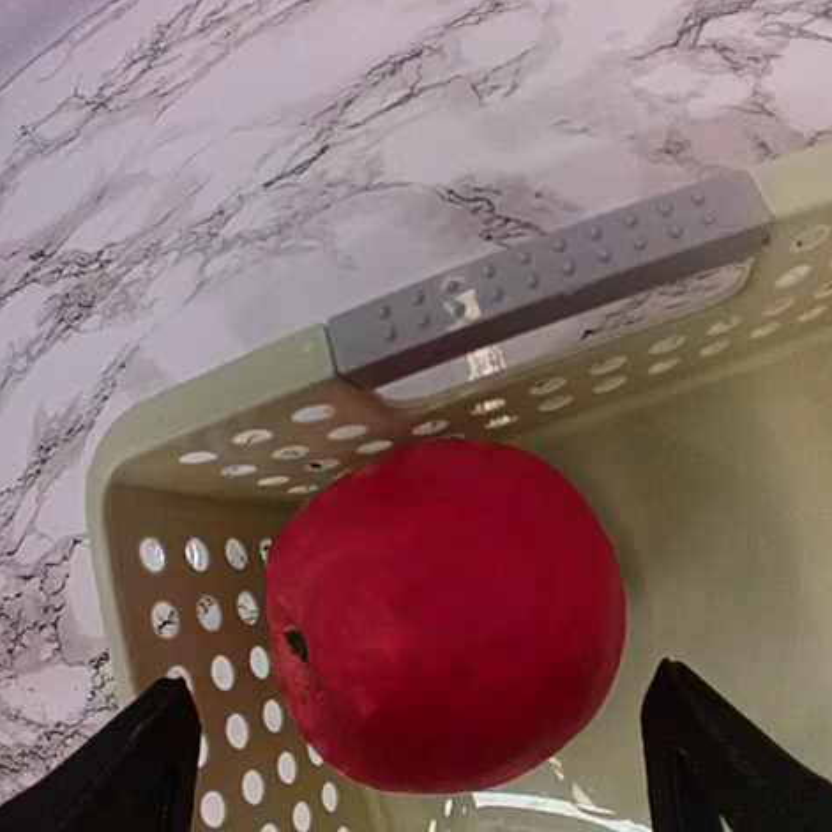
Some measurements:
Operator: To find the red fruit near (447, 601) in the image after spotting the grey handle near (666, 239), should I look left or right?
Robot: left
Operator: If the grey handle got shoved toward the red fruit near (447, 601), would it move to the right from the camera's view?
Robot: no
